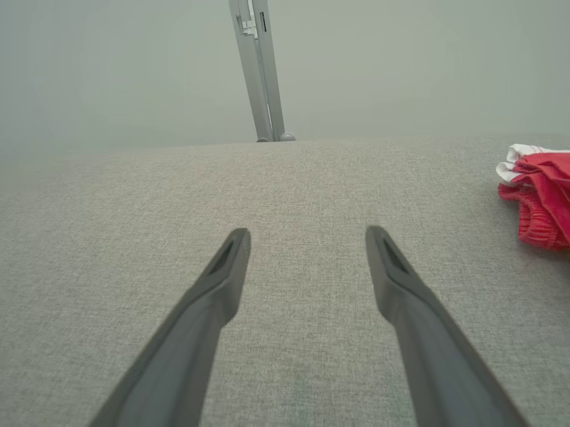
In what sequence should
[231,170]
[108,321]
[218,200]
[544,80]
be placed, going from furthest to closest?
[544,80], [231,170], [218,200], [108,321]

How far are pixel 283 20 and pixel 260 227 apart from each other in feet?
1.75

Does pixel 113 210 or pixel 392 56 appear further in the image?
pixel 392 56

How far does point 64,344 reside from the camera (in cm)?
19.1

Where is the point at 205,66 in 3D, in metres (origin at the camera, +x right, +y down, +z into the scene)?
(-0.180, -0.332, 0.663)

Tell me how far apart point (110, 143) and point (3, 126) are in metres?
0.33

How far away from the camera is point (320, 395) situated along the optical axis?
149 millimetres

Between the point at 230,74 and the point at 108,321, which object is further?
the point at 230,74

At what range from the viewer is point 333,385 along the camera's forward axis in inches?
5.96

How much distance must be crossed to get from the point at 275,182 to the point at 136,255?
14.5cm

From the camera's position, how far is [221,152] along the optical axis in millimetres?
407

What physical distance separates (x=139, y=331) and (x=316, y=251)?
130 millimetres

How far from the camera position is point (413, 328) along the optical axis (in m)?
0.07

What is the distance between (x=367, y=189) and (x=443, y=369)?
231mm

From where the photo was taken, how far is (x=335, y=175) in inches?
12.09

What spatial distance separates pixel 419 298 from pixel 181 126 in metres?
0.79

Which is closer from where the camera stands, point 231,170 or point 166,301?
point 166,301

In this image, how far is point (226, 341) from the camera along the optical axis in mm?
177

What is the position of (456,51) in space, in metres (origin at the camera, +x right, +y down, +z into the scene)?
(0.351, -0.333, 0.576)

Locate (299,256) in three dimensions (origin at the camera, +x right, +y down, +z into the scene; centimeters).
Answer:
(1.1, 3.2, 22.0)

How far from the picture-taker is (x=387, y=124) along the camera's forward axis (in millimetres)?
690

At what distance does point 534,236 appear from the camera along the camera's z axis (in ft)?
0.60

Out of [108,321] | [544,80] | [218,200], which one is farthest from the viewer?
[544,80]
